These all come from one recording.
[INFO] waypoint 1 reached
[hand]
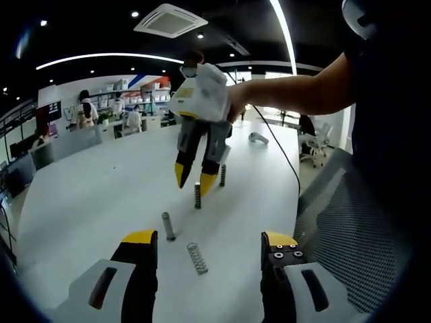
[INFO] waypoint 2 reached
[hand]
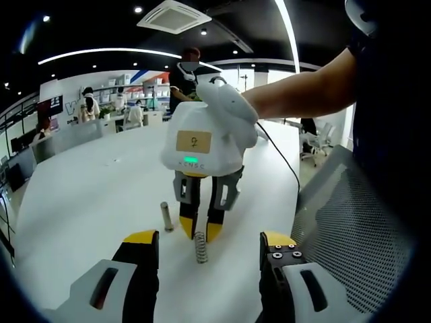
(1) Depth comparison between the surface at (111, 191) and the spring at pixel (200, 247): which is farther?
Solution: the surface at (111, 191)
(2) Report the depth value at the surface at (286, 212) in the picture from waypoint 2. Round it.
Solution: 1 ft
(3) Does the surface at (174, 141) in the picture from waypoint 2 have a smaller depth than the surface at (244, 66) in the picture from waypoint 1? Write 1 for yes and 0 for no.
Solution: 1
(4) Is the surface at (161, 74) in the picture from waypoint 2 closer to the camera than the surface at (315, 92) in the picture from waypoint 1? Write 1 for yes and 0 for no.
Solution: 0
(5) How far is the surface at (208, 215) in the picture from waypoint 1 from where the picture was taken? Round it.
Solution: 1 ft
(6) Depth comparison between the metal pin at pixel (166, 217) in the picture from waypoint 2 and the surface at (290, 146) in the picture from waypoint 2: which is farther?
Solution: the surface at (290, 146) in the picture from waypoint 2
